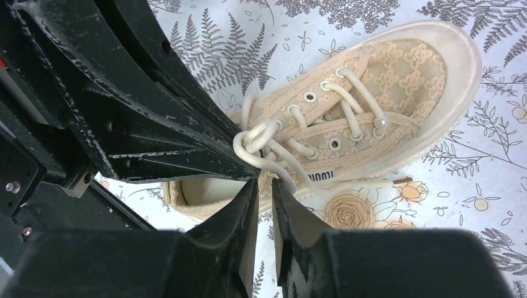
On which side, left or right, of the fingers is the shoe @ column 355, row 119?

Right, that's it.

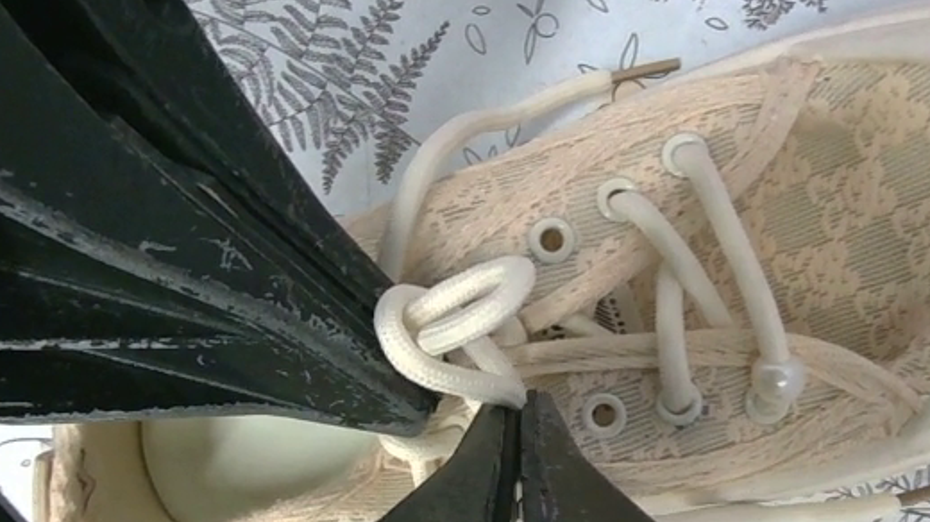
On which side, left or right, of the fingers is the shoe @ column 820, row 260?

Right, that's it.

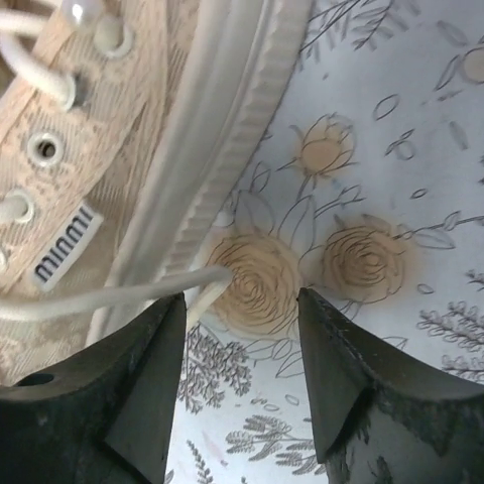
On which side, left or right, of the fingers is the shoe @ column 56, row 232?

Left, that's it.

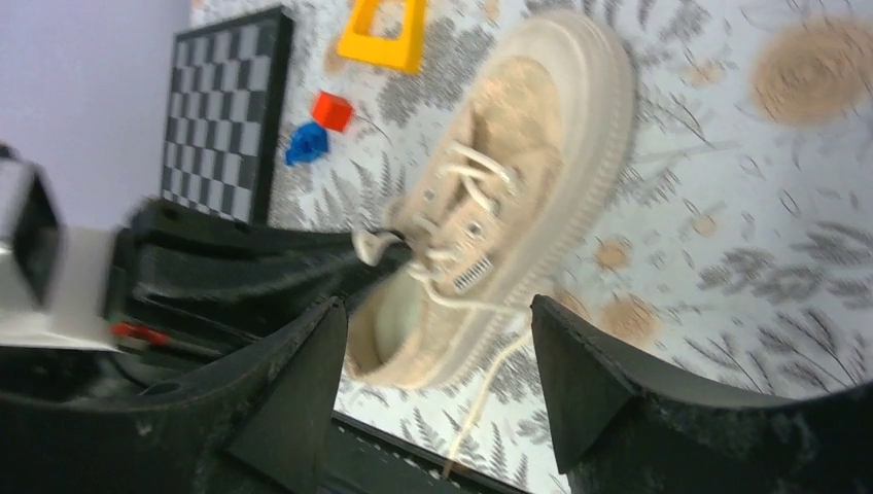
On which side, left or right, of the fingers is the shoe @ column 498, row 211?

Right, that's it.

